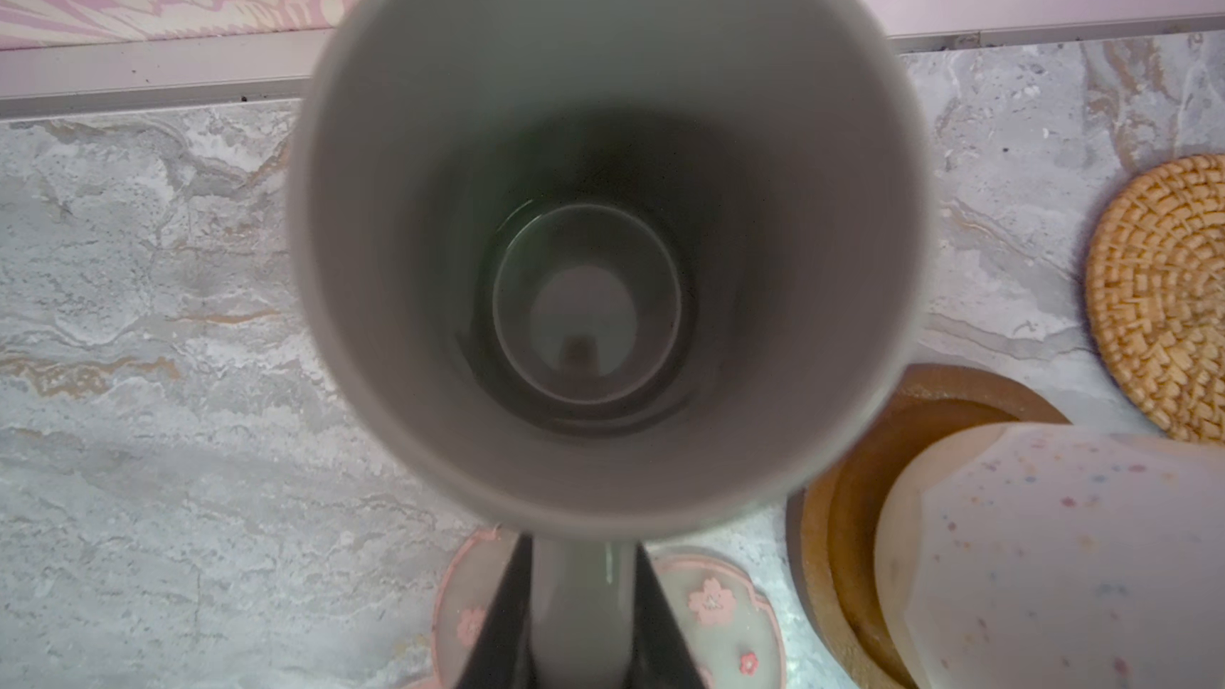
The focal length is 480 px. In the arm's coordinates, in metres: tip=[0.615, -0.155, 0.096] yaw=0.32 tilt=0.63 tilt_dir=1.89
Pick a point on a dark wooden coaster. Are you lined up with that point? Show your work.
Dark wooden coaster: at (844, 524)
Going straight down, the gripper lands at: (575, 470)
Offset right in the picture ≈ 0.089 m
Offset up in the picture ≈ -0.015 m
Picture right, in the arm's axes = (cos(yaw), sin(yaw)) = (cos(0.32), sin(0.32)) = (0.949, 0.315)
Picture up, in the arm's axes = (-sin(yaw), cos(yaw)) = (-0.315, 0.949)
Move = offset right · picture right + offset up · picture up = 0.089 · (0.949, 0.315) + (-0.015) · (-0.315, 0.949) = (0.089, 0.014) m
New position = tip + move = (0.615, -0.155) + (0.089, 0.014) = (0.704, -0.141) m
Distance to move = √(0.089² + 0.014²) = 0.090 m
Lined up (within 0.02 m)? 0.090 ≥ 0.02, so no
